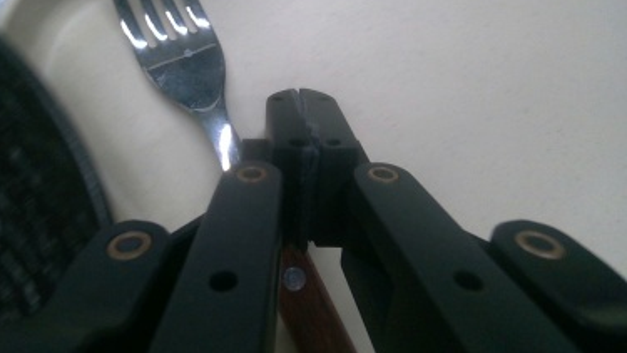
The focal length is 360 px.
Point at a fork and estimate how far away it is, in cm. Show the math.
Location: (183, 62)
Edges: (144, 71), (215, 36)
Size in pixels = √((215 - 144)² + (71 - 36)²) = 79 px
Real size ≈ 2.4 cm
Depth = focal length × real size / size in pixels = 360 × 2.4 / 79 = 10.9 cm
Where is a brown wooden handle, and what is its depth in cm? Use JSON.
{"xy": [308, 312], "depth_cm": 9.5}
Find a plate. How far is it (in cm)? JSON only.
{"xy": [465, 52], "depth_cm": 12.3}
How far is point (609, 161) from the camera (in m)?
0.125
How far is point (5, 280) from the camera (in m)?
0.087
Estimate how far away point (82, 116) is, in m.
0.107
